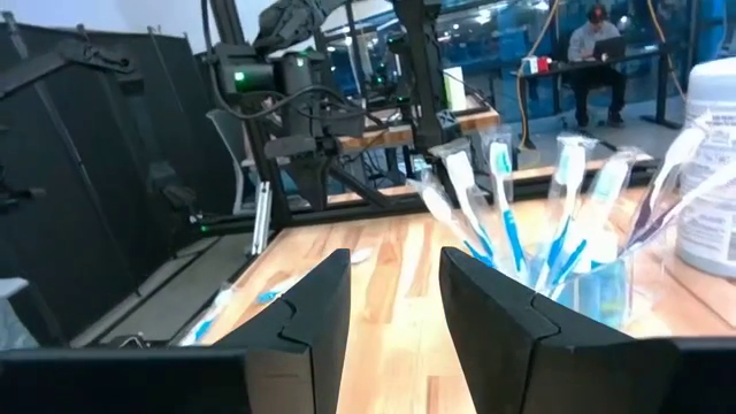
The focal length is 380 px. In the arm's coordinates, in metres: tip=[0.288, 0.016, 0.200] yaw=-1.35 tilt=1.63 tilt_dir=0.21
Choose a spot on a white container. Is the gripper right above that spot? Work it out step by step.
White container: pixel (706, 234)
Spot straight below the gripper: below the image
Error right in the image ≈ 0.318 m
Error up in the image ≈ 0.268 m
Image right, in the arm's axes = (cos(yaw), sin(yaw)) = (cos(-1.35), sin(-1.35)) = (0.219, -0.976)
Image up, in the arm's axes = (-sin(yaw), cos(yaw)) = (0.976, 0.219)
Move = error right × image right + error up × image up = 0.318 × (0.219, -0.976) + 0.268 × (0.976, 0.219) = (0.331, -0.252) m
Goal = tip + move = (0.288, 0.016) + (0.331, -0.252) = (0.619, -0.236) m
Distance to move = √(0.331² + (-0.252)²) = 0.416 m
Lined up (within 0.02 m)? 0.416 ≥ 0.02, so no
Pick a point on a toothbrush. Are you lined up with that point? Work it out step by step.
Toothbrush: pixel (499, 148)
Spot straight below the gripper: below the image
Error right in the image ≈ 0.108 m
Error up in the image ≈ 0.249 m
Image right, in the arm's axes = (cos(yaw), sin(yaw)) = (cos(-1.35), sin(-1.35)) = (0.219, -0.976)
Image up, in the arm's axes = (-sin(yaw), cos(yaw)) = (0.976, 0.219)
Move = error right × image right + error up × image up = 0.108 × (0.219, -0.976) + 0.249 × (0.976, 0.219) = (0.267, -0.051) m
Goal = tip + move = (0.288, 0.016) + (0.267, -0.051) = (0.555, -0.035) m
Distance to move = √(0.267² + (-0.051)²) = 0.272 m
Lined up (within 0.02 m)? 0.272 ≥ 0.02, so no
